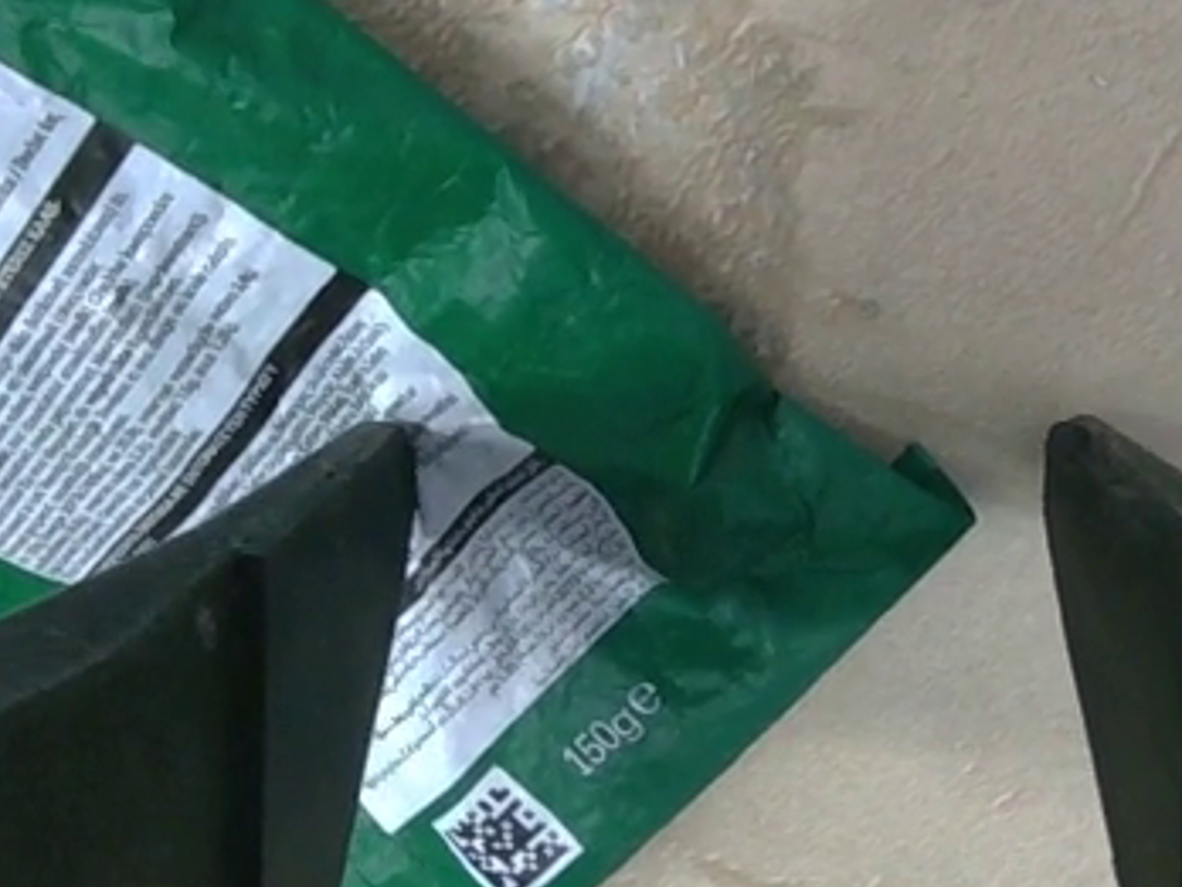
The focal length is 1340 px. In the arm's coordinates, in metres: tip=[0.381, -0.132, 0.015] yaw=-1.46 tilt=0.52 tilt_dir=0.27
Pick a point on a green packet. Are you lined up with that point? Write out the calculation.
Green packet: at (39, 219)
Where the gripper would land: (725, 444)
Gap right in the image ~ -0.065 m
Gap up in the image ~ 0.030 m
Image right, in the arm's axes = (cos(yaw), sin(yaw)) = (cos(-1.46), sin(-1.46)) = (0.111, -0.994)
Image up, in the arm's axes = (-sin(yaw), cos(yaw)) = (0.994, 0.111)
Move = gap right * image right + gap up * image up = -0.065 * (0.111, -0.994) + 0.030 * (0.994, 0.111) = (0.023, 0.068) m
New position = tip + move = (0.381, -0.132) + (0.023, 0.068) = (0.404, -0.064) m
Distance to move = sqrt(0.023**2 + 0.068**2) = 0.072 m
Lined up (within 0.02 m)? 0.072 >= 0.02, so no
